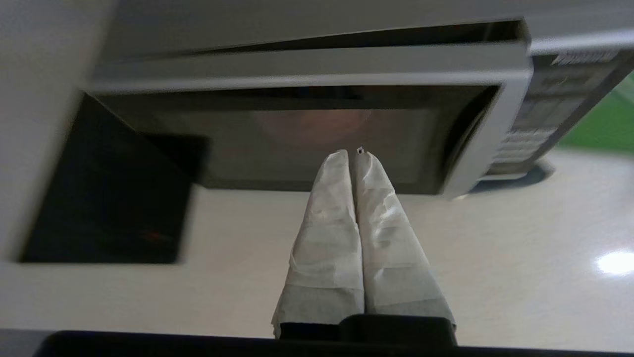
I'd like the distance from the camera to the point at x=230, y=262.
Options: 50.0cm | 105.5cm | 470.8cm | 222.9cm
50.0cm
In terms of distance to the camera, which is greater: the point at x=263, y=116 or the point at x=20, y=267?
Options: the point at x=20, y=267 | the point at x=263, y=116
the point at x=20, y=267
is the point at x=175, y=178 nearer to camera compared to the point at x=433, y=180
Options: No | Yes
No
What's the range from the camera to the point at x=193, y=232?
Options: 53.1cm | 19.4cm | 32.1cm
53.1cm
